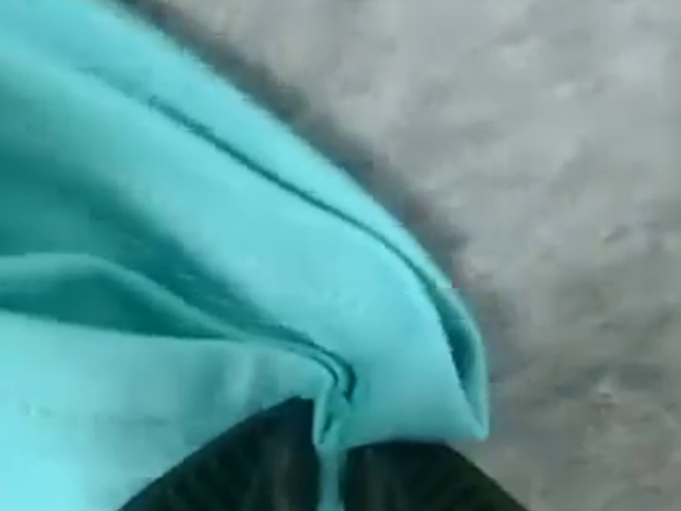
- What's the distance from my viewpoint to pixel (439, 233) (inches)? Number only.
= 4.6
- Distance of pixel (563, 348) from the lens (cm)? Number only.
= 12.0
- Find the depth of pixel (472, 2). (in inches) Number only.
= 4.2
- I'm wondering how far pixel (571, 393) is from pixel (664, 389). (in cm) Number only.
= 1.3
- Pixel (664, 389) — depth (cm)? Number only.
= 12.2
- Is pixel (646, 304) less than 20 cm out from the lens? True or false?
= True.
